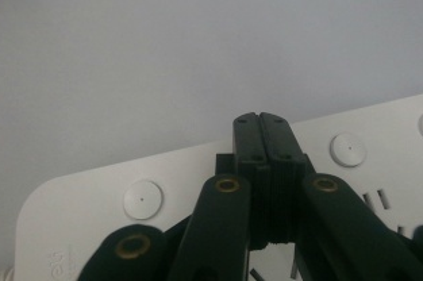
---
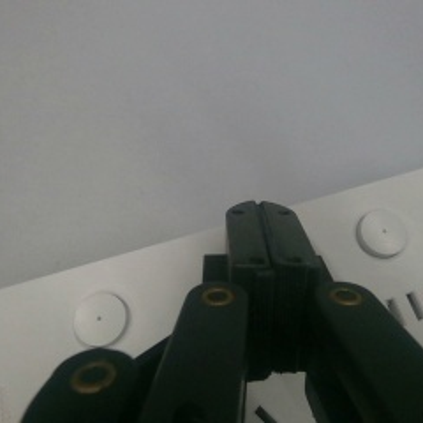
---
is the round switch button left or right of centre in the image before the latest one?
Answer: right
